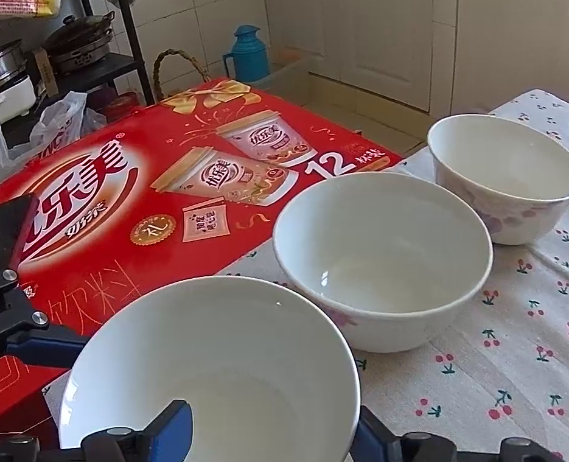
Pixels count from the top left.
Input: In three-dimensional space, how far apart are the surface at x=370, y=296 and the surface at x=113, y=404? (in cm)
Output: about 15.9 cm
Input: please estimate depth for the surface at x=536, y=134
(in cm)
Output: about 29.6 cm
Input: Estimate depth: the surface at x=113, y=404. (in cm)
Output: about 14.6 cm
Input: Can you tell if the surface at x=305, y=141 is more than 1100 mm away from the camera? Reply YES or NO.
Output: NO
